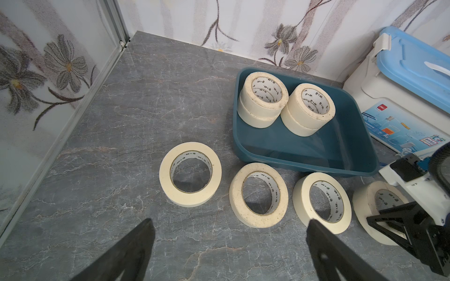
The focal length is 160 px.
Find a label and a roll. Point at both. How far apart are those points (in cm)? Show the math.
Label: pixel (399, 129), depth ≈ 43.6 cm
Roll: pixel (186, 150), depth ≈ 31.7 cm
Difference across the image ≈ 56.1 cm
Depth difference = 43.6 - 31.7 = 11.9 cm
Total distance = √(difference across the image² + depth difference²) = √(56.1² + 11.9²) = 57.3 cm
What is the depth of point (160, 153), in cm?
34.0
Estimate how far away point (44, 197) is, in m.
0.266
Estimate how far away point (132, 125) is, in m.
0.355
